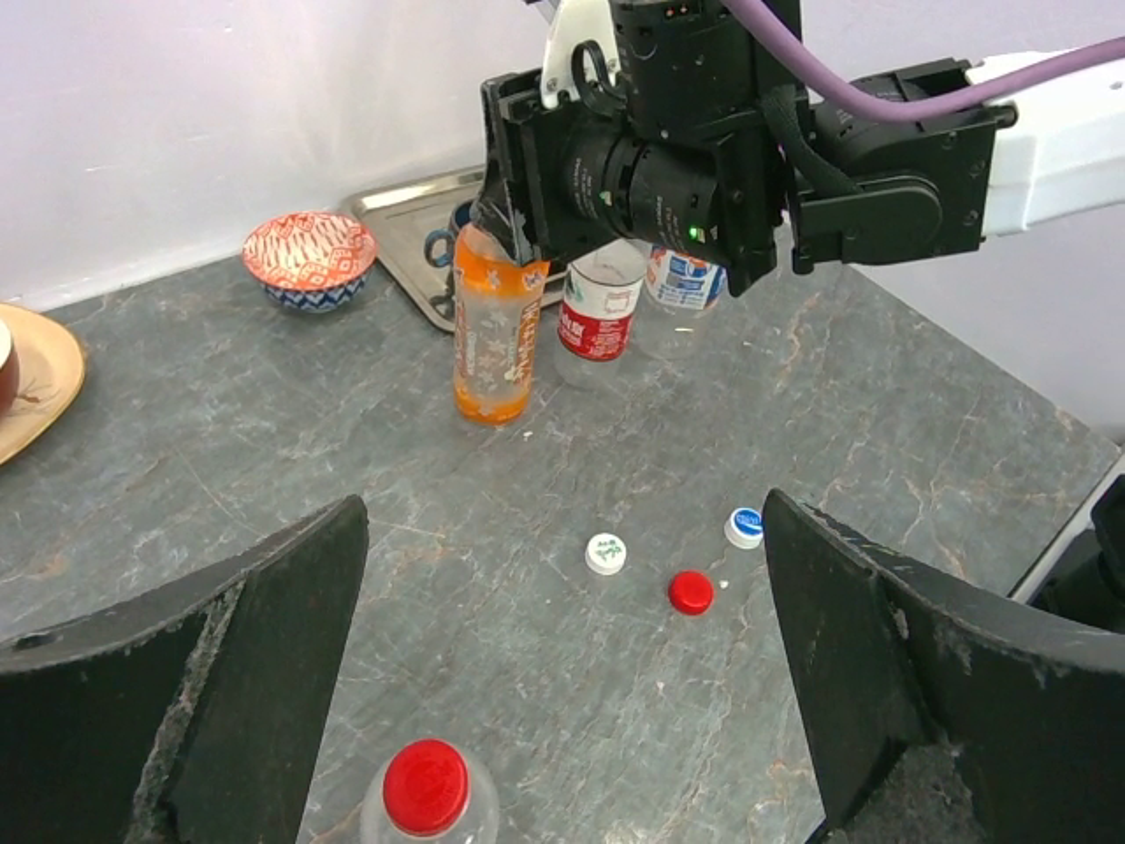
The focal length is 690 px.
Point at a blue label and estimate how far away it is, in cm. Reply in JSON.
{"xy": [747, 519], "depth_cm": 55.1}
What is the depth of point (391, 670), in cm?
44.8
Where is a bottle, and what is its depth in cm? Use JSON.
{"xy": [498, 291], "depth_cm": 47.7}
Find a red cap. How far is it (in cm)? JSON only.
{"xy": [428, 774], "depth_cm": 25.5}
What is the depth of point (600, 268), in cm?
54.2
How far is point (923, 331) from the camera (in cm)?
77.7
